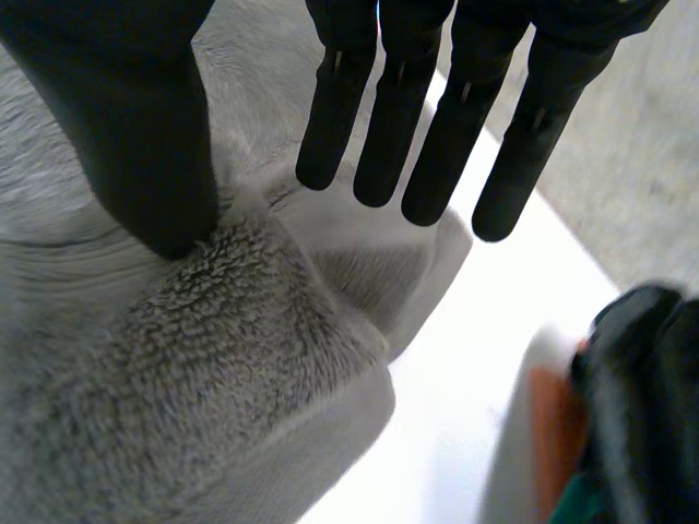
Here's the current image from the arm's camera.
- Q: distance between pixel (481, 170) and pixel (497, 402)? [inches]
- 12.1 in.
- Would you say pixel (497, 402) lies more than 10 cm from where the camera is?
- Yep.
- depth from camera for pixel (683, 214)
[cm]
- 49.3 cm.
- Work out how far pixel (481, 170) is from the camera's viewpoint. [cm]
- 51.2 cm.
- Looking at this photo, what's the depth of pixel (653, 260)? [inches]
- 20.6 in.
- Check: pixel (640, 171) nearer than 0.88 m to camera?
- Yep.
